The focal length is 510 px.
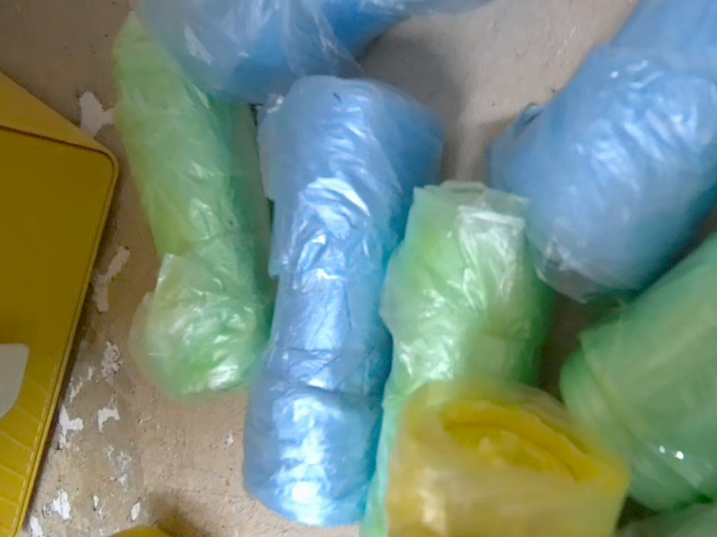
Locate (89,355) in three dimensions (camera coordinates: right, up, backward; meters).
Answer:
(-0.111, -0.036, -0.253)

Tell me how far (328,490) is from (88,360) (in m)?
0.164

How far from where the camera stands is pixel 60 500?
0.266m

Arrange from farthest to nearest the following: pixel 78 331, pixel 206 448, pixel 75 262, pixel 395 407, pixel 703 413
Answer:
pixel 78 331 → pixel 75 262 → pixel 206 448 → pixel 395 407 → pixel 703 413

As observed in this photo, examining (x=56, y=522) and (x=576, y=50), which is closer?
(x=576, y=50)

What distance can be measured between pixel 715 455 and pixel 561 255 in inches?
1.73

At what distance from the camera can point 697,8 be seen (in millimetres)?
81

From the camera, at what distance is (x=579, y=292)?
0.312 feet

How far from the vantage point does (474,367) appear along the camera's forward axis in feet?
0.349

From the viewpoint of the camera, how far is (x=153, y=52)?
0.554 feet

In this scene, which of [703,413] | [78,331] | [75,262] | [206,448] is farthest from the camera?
[78,331]

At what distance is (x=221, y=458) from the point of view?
0.202 metres

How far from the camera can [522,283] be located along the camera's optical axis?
102 millimetres

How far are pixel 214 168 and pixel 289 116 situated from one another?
0.133 ft

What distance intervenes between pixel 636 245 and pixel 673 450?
0.118ft

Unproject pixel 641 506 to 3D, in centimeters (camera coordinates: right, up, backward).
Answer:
(5.7, -4.5, -9.2)

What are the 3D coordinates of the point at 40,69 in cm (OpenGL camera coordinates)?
(-14.1, 8.5, -28.2)

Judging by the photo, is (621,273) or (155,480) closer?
(621,273)

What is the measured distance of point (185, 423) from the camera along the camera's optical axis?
0.702 ft

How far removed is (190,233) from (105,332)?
0.107 m

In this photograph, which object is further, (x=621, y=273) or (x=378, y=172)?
(x=378, y=172)

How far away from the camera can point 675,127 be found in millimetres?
83

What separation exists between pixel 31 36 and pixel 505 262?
10.85 inches
